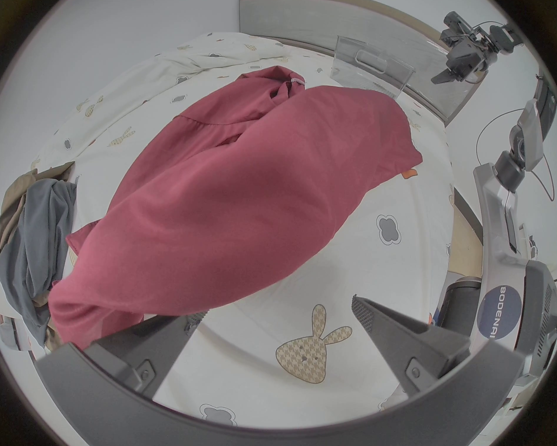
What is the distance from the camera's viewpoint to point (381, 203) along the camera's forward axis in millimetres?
201

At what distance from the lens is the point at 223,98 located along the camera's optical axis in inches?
6.98

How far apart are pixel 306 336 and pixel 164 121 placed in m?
0.448

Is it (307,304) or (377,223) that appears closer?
(307,304)

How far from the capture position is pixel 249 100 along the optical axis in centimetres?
18.4

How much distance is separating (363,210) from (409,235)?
89 millimetres

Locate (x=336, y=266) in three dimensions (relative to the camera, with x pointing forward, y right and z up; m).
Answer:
(0.166, 0.066, -0.050)

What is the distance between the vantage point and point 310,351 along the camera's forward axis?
13.1 cm

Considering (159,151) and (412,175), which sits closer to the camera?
(159,151)

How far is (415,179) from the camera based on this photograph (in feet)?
0.753

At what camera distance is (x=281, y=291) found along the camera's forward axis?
0.499ft

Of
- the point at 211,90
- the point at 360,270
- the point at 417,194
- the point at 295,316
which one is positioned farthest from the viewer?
the point at 211,90

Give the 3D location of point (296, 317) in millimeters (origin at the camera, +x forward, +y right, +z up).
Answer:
(143, 18, -98)

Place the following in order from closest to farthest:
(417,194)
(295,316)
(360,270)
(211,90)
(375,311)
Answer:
(375,311) → (295,316) → (360,270) → (417,194) → (211,90)

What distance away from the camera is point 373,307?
6.7cm

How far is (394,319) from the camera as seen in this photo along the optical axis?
0.050 metres

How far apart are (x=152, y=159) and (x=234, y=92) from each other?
15.2 cm

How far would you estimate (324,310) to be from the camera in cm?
14.7

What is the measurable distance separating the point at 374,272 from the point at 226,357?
0.631ft

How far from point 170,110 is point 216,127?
227 millimetres

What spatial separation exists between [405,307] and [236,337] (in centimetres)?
21.1

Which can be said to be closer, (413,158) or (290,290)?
(290,290)

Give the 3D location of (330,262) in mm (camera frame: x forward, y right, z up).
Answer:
(167, 59, -45)
